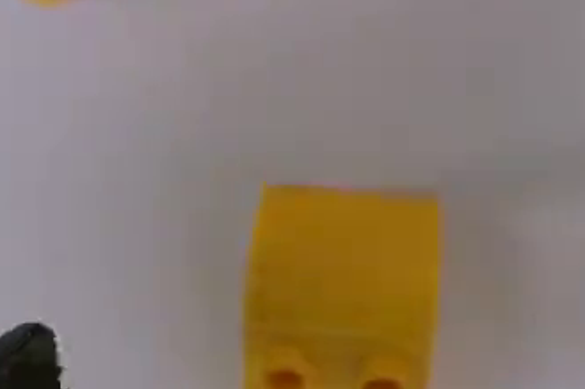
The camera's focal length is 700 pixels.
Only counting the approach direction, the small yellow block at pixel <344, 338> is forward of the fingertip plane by 0.010 metres.
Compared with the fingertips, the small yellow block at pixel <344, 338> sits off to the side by 0.002 metres left.
